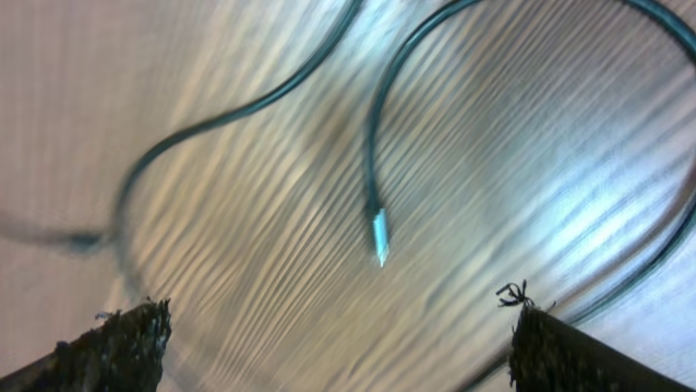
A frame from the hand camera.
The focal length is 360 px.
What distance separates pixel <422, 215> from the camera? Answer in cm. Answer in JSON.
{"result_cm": 17.5}
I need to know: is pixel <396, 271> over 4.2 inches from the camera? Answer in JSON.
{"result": true}
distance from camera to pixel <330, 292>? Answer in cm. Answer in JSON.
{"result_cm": 20.9}
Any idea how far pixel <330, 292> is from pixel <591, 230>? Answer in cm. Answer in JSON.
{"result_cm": 13.7}
